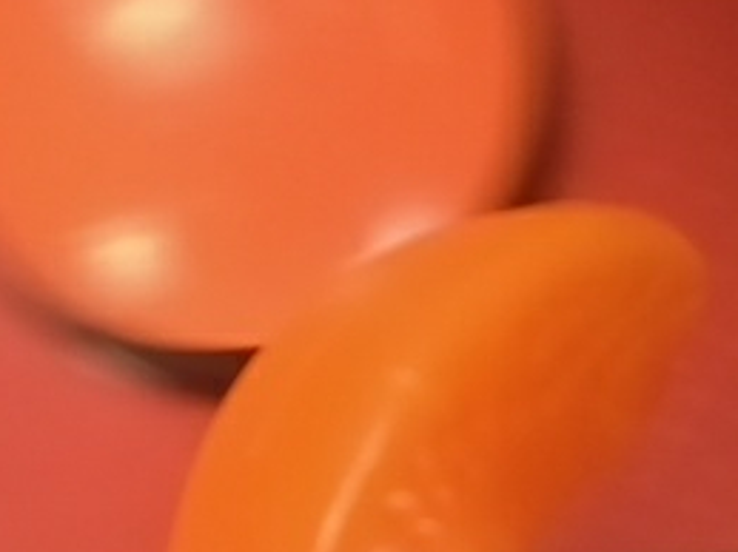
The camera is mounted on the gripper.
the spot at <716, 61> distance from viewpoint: 14.9 centimeters
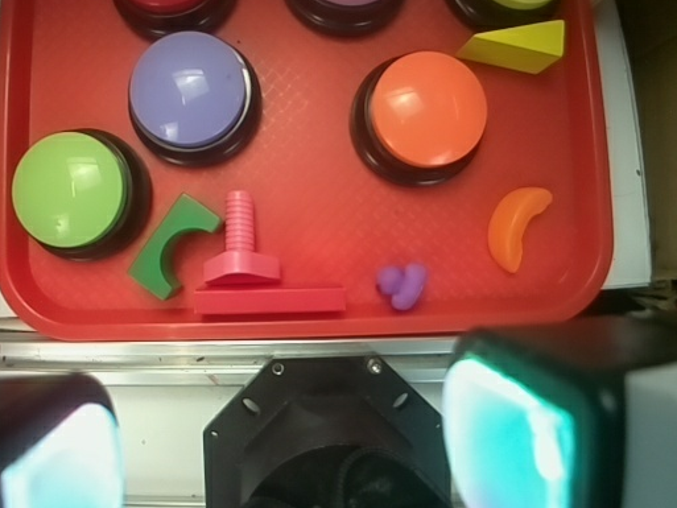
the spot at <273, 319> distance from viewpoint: 28.0 centimeters
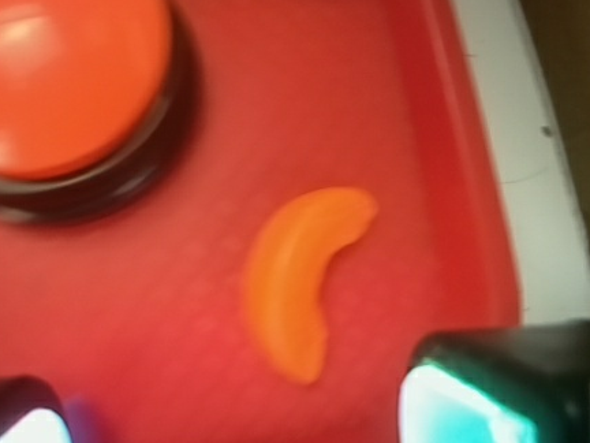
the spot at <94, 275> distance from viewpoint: 13.1 centimeters
